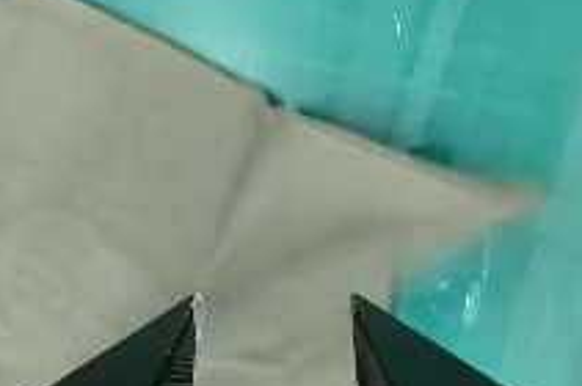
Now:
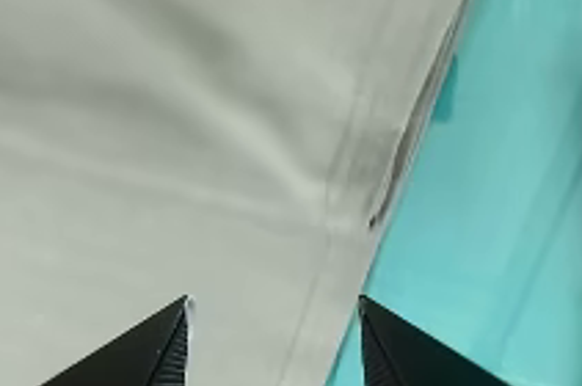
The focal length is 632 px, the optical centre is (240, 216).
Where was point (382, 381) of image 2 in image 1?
on the gripper
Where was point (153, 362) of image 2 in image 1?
on the gripper
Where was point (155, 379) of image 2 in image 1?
on the gripper
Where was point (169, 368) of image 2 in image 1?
on the gripper
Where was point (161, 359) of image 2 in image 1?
on the gripper
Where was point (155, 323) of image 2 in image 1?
on the gripper
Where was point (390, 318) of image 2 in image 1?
on the gripper
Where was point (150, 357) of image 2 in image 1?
on the gripper
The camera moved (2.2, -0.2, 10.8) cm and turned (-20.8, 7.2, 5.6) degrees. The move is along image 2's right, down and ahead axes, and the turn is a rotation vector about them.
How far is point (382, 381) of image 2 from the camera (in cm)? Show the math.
Match in image 1: it moves with the camera, so can't triangulate
Depth by eye ≈ 14.7 cm
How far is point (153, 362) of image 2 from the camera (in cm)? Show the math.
Match in image 1: it moves with the camera, so can't triangulate
Depth by eye ≈ 13.1 cm
